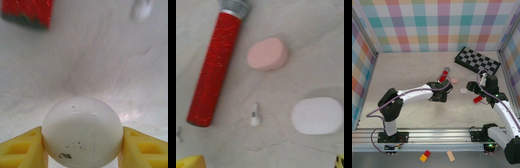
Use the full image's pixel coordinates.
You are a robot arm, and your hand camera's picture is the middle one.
Range to the red microphone seen at (x=214, y=62) in meters?
0.322 metres
Range to the pink case seen at (x=268, y=54) in meters?
0.278 metres
Range to the closed white case seen at (x=318, y=116) in meters?
0.220 metres
